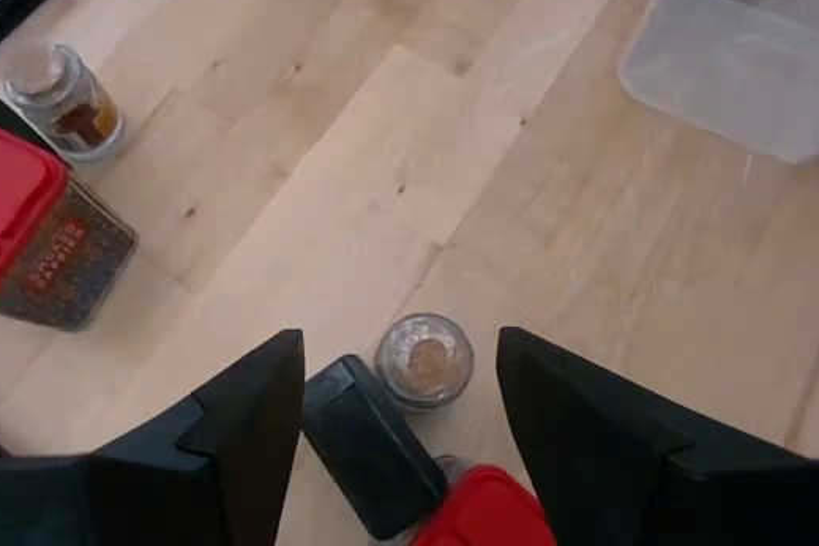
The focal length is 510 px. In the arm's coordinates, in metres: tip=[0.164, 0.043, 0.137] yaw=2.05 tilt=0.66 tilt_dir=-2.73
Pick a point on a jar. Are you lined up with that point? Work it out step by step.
Jar: pixel (425, 362)
Spot straight below the gripper: (367, 384)
Gap right in the picture ≈ 0.025 m
Gap up in the picture ≈ 0.011 m
Picture right, in the arm's axes = (cos(yaw), sin(yaw)) = (cos(2.05), sin(2.05)) = (-0.461, 0.887)
Picture up, in the arm's axes = (-sin(yaw), cos(yaw)) = (-0.887, -0.461)
Move = gap right × picture right + gap up × picture up = 0.025 × (-0.461, 0.887) + 0.011 × (-0.887, -0.461) = (-0.021, 0.017) m
Target = tip + move = (0.164, 0.043) + (-0.021, 0.017) = (0.143, 0.060) m
Distance to move = √((-0.021)² + 0.017²) = 0.027 m
Lined up (within 0.02 m)? 0.027 ≥ 0.02, so no
